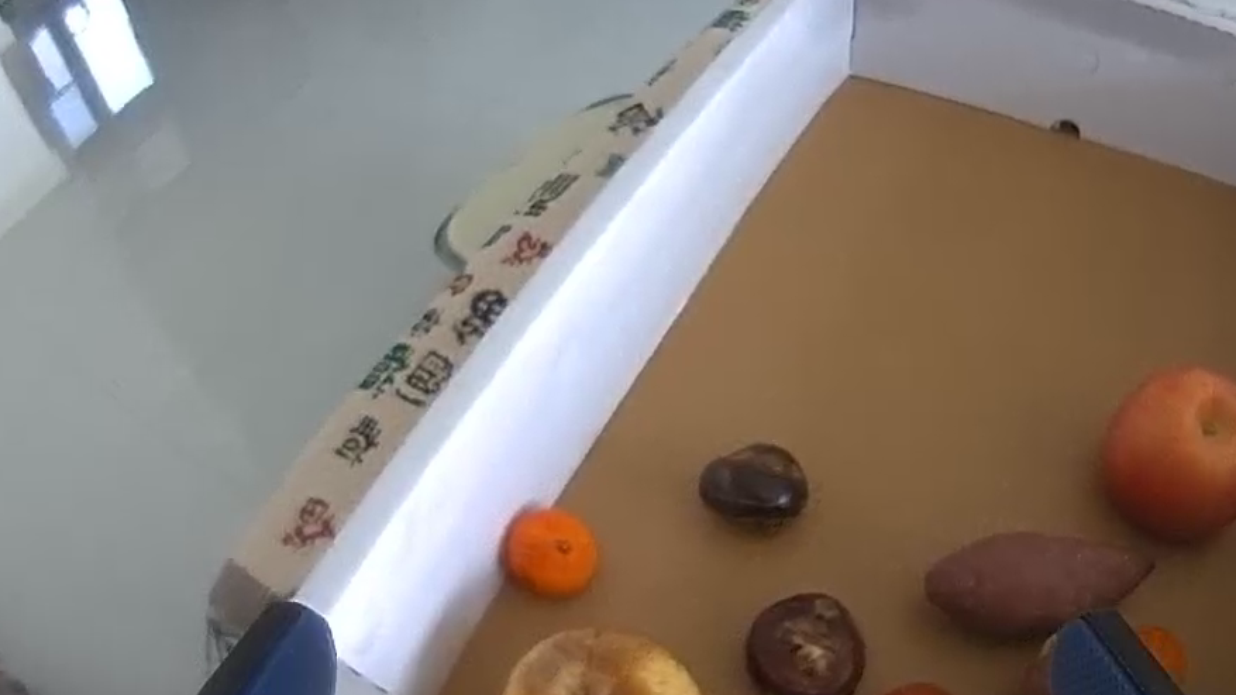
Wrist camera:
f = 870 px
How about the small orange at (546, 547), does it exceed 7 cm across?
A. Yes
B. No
B
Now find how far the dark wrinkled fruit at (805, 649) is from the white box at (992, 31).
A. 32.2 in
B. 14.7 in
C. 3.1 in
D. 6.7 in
B
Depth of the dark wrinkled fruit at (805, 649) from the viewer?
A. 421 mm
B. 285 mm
B
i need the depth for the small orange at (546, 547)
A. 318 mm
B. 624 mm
A
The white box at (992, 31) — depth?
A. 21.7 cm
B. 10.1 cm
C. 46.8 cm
C
